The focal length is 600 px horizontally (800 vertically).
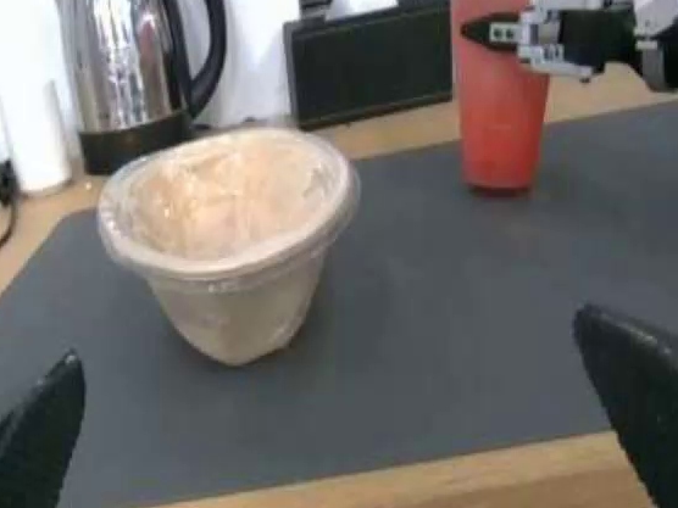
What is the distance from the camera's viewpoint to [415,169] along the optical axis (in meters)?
0.572

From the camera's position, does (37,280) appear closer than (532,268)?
No

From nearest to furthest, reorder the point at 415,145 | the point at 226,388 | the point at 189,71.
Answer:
the point at 226,388, the point at 415,145, the point at 189,71

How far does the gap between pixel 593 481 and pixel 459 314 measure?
0.394 feet

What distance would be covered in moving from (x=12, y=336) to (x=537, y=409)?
0.360 meters

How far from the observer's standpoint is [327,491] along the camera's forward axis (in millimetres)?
249

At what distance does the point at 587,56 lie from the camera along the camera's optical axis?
0.412 meters

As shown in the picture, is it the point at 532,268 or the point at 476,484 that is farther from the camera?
the point at 532,268

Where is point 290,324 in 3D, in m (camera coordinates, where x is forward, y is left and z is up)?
(0.337, 0.028, -0.030)

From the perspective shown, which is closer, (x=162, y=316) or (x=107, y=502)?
(x=107, y=502)

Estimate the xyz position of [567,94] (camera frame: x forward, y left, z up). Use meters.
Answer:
(0.704, -0.255, 0.134)

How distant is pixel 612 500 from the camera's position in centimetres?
24.5

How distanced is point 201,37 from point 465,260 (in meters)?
0.529

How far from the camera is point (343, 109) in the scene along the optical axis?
0.758 metres

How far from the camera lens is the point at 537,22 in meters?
0.424

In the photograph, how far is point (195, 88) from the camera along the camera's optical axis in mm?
779

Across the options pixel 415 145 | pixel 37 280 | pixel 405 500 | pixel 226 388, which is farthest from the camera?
pixel 415 145

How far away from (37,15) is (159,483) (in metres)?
0.722

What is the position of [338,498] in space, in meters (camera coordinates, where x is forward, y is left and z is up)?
(0.245, 0.001, -0.077)

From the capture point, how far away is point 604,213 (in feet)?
1.429

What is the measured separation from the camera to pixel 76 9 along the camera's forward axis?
680 mm

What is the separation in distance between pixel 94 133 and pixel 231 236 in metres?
0.409

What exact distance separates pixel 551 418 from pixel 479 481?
47 mm
